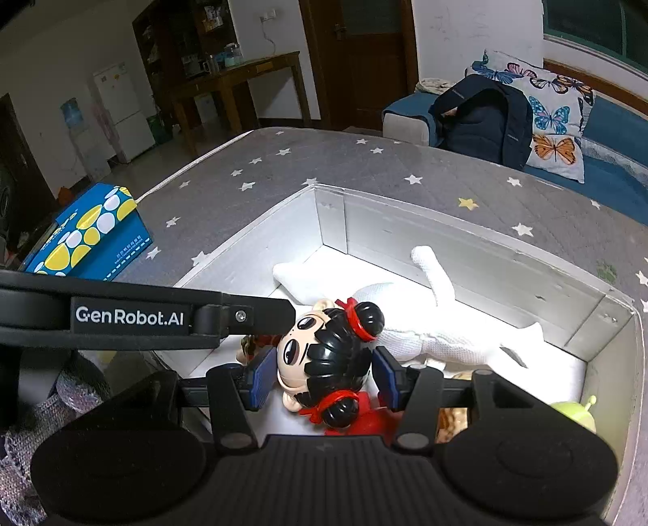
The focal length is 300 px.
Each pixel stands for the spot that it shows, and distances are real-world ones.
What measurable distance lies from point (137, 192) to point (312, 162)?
257.5 centimetres

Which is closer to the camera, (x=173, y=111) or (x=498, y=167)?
(x=498, y=167)

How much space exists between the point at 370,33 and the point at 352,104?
0.64 m

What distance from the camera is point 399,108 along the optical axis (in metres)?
1.02

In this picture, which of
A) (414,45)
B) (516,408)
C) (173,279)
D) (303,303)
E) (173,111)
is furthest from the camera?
(173,111)

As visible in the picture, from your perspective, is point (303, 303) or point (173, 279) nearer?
point (303, 303)

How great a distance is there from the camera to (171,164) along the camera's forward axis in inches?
103.12

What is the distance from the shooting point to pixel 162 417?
0.194 feet

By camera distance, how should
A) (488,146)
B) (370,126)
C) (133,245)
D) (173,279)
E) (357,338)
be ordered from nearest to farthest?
(357,338)
(173,279)
(133,245)
(488,146)
(370,126)

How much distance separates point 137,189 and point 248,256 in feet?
9.34

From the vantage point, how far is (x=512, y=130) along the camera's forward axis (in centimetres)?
81.2

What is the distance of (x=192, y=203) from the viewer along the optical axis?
0.42 m

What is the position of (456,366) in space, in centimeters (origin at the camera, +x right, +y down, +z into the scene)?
(8.1, 5.2, 16.5)

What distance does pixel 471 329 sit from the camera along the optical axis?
0.522 ft

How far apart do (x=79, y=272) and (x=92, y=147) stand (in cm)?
427.4

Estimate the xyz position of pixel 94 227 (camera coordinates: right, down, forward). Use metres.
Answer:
(-0.269, -0.063, 0.277)

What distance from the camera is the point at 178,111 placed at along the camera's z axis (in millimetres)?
1975

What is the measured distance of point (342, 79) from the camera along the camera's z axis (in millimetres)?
1976

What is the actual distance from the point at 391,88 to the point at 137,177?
102.46 inches

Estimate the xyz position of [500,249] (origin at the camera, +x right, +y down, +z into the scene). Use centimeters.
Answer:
(11.5, -2.1, 17.1)

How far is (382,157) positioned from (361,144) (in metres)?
0.07

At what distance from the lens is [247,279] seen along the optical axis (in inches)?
9.04

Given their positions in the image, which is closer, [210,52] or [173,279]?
[173,279]
